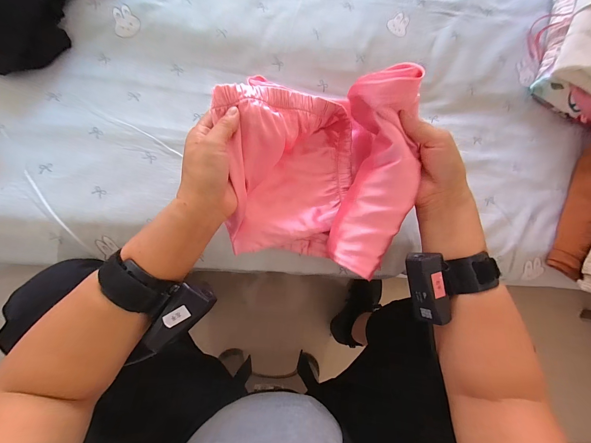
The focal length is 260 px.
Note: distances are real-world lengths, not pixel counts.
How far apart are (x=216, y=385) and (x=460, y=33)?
66.6 cm

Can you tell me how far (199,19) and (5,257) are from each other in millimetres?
393

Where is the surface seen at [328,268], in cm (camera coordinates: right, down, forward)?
(4.7, 6.6, 36.6)

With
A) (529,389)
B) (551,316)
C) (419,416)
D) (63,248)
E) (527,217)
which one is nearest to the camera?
(529,389)

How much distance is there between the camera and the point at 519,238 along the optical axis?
37.3 cm

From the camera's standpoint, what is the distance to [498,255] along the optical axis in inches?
14.60

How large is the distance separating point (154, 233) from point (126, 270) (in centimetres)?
3.8

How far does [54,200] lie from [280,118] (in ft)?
0.948

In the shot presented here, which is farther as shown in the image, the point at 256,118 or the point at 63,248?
the point at 63,248

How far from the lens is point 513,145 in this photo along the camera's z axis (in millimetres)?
408

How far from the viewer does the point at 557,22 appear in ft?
1.392

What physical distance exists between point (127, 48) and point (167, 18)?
0.223ft

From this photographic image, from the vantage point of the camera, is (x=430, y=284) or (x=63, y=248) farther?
(x=63, y=248)

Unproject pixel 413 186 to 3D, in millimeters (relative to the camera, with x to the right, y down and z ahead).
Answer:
(126, -38, 277)

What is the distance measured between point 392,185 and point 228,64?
287mm

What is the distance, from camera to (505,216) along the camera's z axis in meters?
0.377

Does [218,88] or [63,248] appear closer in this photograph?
[218,88]

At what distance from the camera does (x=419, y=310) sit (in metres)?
0.264

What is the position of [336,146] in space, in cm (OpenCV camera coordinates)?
(5.7, -10.3, 35.6)

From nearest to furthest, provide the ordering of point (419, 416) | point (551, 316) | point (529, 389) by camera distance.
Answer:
point (529, 389)
point (419, 416)
point (551, 316)

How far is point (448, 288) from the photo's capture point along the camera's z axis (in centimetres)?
26.2

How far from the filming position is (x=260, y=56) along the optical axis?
371 millimetres

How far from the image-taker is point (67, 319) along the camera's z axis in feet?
0.692
